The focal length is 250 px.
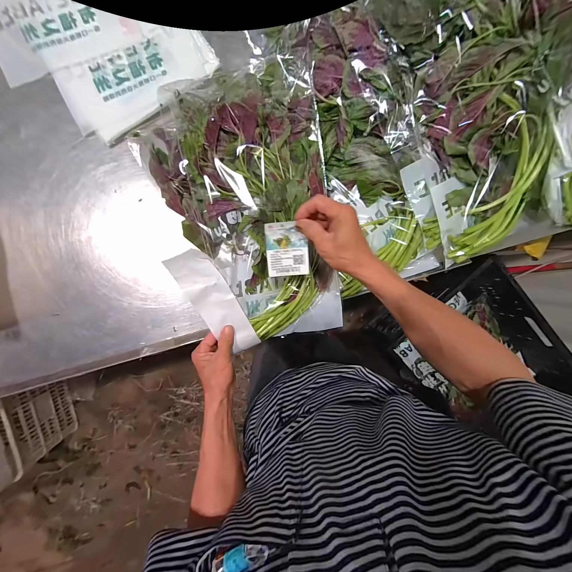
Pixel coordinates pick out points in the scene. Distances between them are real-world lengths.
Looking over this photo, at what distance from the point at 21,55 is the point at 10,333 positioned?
50.1cm

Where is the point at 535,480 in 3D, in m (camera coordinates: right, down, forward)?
(0.180, 0.140, 0.177)

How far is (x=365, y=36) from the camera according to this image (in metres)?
0.36

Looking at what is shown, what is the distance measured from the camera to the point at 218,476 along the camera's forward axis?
1.112 ft

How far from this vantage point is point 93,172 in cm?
46.1

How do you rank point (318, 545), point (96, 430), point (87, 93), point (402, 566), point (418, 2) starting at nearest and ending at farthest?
point (402, 566)
point (318, 545)
point (418, 2)
point (87, 93)
point (96, 430)

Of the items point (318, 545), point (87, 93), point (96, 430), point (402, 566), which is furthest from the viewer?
point (96, 430)

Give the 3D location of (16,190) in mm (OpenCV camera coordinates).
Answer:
(-486, -173, 443)

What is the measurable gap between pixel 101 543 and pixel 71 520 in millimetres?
198

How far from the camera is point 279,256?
0.36 m

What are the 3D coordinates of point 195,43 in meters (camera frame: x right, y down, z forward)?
(-0.166, -0.442, 0.448)

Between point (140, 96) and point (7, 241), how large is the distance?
362 millimetres

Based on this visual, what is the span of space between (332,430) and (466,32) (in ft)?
1.81

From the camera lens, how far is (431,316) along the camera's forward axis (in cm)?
30.3

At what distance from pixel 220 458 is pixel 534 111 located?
67.5cm

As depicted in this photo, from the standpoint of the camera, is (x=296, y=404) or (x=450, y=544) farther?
(x=296, y=404)

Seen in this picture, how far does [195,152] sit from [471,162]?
435 millimetres

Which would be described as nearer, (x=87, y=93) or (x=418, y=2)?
(x=418, y=2)

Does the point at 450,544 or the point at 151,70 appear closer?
the point at 450,544

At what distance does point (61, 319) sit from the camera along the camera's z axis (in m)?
0.47

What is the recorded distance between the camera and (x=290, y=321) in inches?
18.09

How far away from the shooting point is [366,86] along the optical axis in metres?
0.38

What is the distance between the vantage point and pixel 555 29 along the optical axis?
1.055 ft
